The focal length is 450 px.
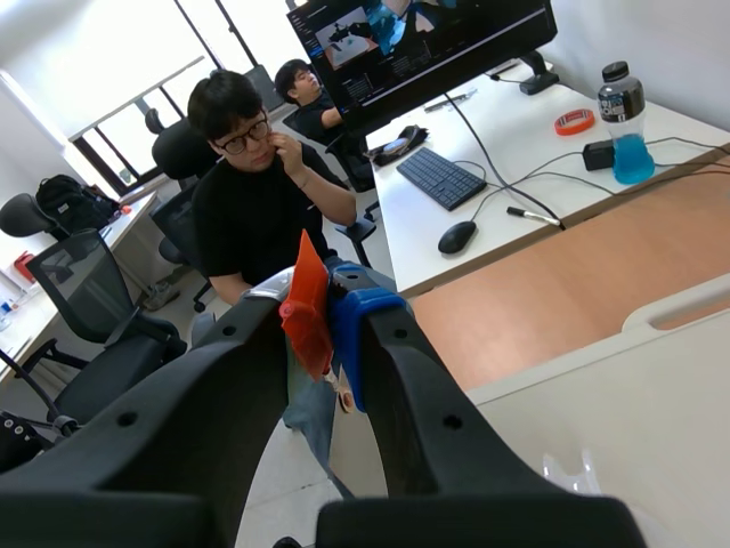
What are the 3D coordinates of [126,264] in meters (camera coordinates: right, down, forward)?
(-1.868, -0.051, 3.367)

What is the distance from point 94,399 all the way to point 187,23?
7.987ft

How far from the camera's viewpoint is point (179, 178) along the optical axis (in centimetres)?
146.0

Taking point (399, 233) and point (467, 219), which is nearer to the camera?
point (467, 219)

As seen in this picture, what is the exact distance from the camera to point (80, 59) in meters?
2.902

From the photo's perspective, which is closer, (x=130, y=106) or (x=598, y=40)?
(x=598, y=40)

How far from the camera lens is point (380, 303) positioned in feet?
0.339

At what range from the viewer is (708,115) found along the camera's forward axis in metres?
0.880

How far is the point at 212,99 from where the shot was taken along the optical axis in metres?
1.009

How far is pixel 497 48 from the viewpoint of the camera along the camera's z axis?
3.773 ft

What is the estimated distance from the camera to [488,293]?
0.814 meters

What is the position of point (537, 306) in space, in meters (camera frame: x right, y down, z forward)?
(0.275, 0.059, 0.738)

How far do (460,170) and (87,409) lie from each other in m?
1.709

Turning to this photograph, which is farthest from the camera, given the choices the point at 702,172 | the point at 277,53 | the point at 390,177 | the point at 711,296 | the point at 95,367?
the point at 277,53

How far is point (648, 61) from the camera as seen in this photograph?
990 millimetres

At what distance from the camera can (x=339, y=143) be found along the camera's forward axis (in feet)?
7.723

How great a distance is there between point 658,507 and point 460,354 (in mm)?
459

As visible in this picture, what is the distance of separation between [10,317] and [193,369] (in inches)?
118.51

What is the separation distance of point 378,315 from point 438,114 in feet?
5.291

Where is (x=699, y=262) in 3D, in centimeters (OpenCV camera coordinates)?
(48.7, -1.3, 65.4)

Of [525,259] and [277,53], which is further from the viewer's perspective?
[277,53]

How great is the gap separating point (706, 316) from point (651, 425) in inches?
4.18

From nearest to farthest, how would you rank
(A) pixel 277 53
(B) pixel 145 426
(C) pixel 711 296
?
(B) pixel 145 426 → (C) pixel 711 296 → (A) pixel 277 53
